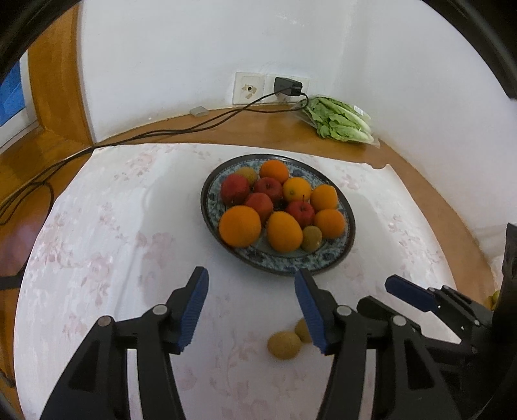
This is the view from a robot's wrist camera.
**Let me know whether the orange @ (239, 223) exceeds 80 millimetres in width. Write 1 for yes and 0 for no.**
0

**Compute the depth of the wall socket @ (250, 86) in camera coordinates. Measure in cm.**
40.7 centimetres

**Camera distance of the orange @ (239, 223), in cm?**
15.7 centimetres

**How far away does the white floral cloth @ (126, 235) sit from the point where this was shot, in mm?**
172 millimetres

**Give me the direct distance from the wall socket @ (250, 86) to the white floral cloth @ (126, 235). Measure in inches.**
17.0 inches

